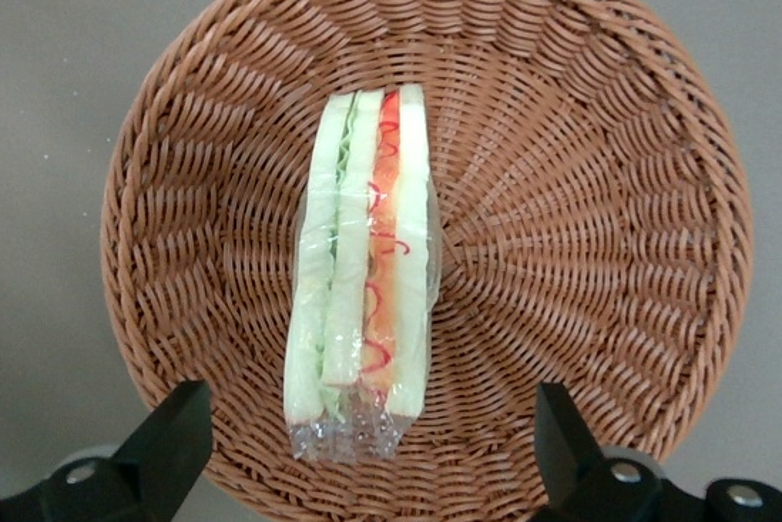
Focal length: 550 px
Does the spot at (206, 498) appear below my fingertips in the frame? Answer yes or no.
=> Yes
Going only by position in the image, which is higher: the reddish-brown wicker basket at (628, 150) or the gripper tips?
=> The reddish-brown wicker basket at (628, 150)
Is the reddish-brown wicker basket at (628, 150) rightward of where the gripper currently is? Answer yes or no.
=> Yes
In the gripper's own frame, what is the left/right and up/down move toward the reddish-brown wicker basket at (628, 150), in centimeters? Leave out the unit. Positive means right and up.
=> 11.7, 6.5
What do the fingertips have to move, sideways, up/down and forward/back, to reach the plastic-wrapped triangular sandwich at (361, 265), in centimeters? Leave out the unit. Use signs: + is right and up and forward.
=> -0.9, 2.6, 4.5
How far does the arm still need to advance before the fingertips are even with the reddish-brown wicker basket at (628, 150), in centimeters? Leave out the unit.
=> 12.1
